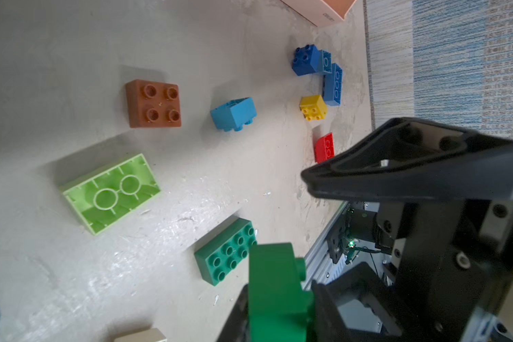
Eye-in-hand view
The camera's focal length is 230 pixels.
- Test: the lime brick at column 109, row 192 width greater than 1.3 cm? (yes/no)
- Yes.
- which of the brown brick at column 153, row 103 and the dark green brick at column 276, row 295 does the camera see from farther away
- The brown brick.
- If you stretched a string from the brown brick at column 153, row 103 straight to the dark green brick at column 276, row 295, how long would it be? Report lengths in cm.
- 15.4 cm.
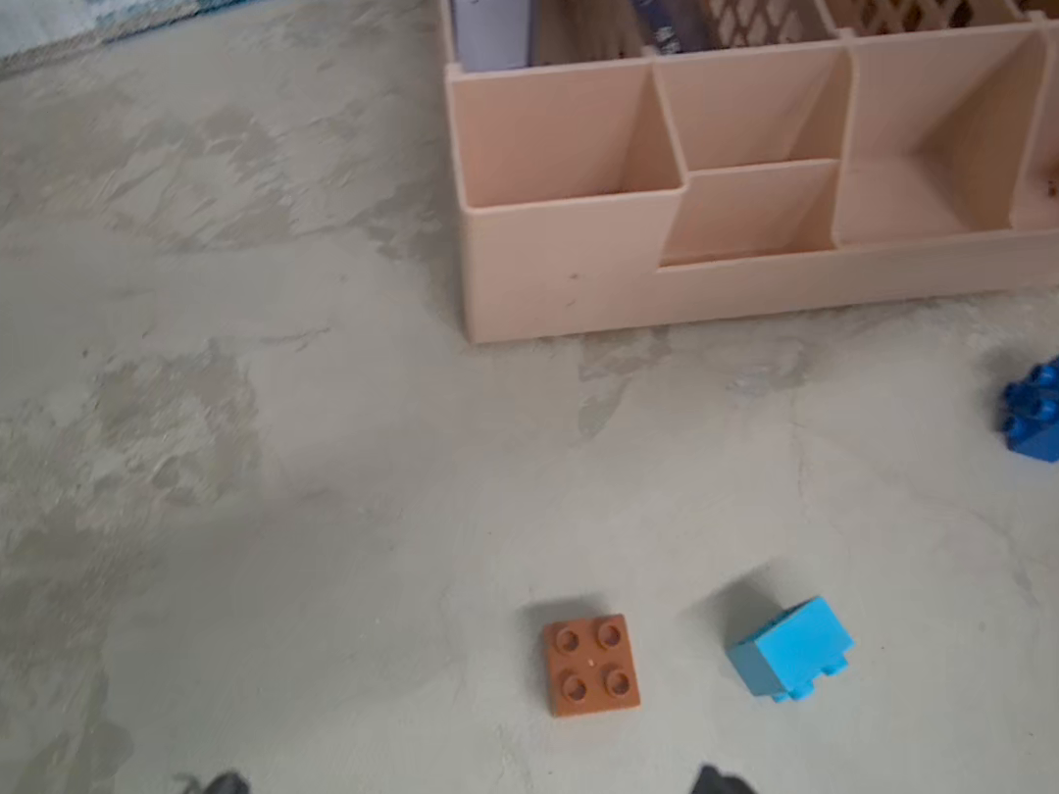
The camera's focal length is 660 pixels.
- Test: the brown brick at column 591, row 664 width greater than 6 cm? (yes/no)
- No.
- which of the light blue brick at column 791, row 647 and the dark blue brick at column 1054, row 405 does the camera see from farther away
- The dark blue brick.
- If you stretched a string from the light blue brick at column 791, row 647 straight to the dark blue brick at column 1054, row 405, how long would it be? Report lengths in cm.
- 15.5 cm.
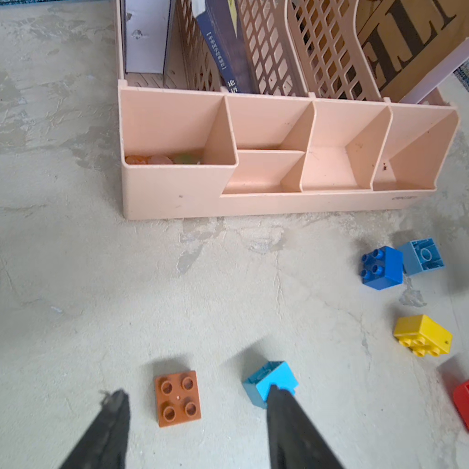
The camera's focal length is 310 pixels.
- which of the brown brick and the pink organiser does the camera see from farther away
- The pink organiser.
- If you stretched a string from the brown brick at column 178, row 398 straight to the brown card at column 437, row 19, how long would it be? Report lengths in cm.
- 36.3 cm.
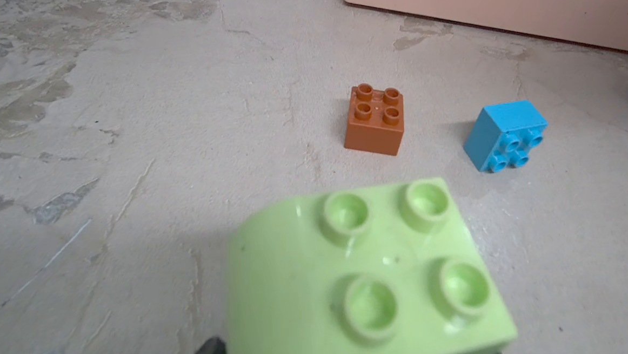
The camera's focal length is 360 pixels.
- which of the brown brick at column 374, row 119 and the pink plastic organizer does the camera see from farther away
- The pink plastic organizer.
- If you stretched a string from the brown brick at column 374, row 119 straight to the light blue brick at column 505, row 135, how long would it be? Report lengths in cm.
- 6.7 cm.
